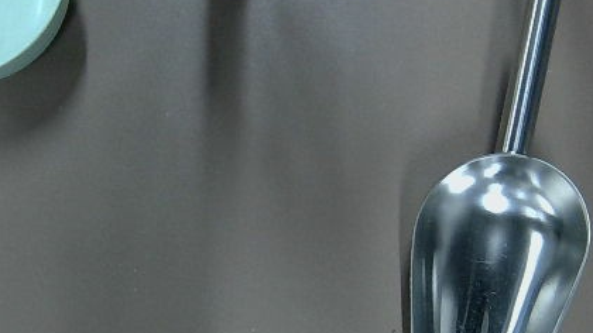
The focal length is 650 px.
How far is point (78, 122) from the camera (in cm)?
41.5
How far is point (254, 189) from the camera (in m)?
0.408
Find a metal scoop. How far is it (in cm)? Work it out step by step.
Location: (503, 225)
Edge pixels: (450, 173), (589, 228)
Span in pixels = sqrt((589 - 450)^2 + (228 - 173)^2) = 149 px
Physical span: about 8.1 cm
Distance from the camera = focal length * physical span / span in pixels = 650 * 8.1 / 149 = 35.3 cm
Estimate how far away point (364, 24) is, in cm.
41.3
